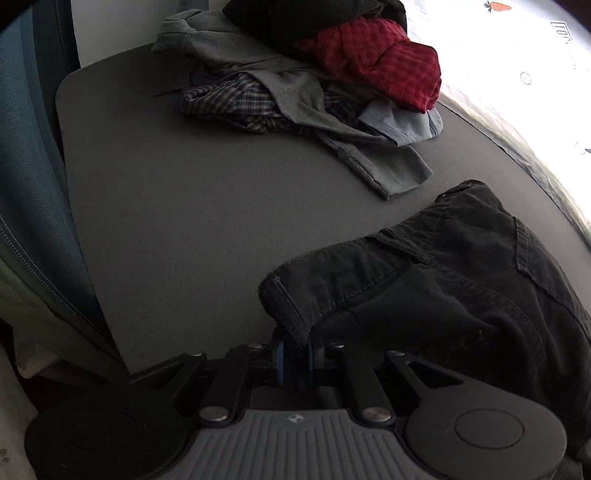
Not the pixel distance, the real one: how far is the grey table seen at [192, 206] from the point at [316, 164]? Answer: 14.9 cm
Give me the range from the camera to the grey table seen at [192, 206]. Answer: 25.5 cm
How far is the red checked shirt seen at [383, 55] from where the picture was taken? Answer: 26.8 cm
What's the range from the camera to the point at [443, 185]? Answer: 33.1 cm
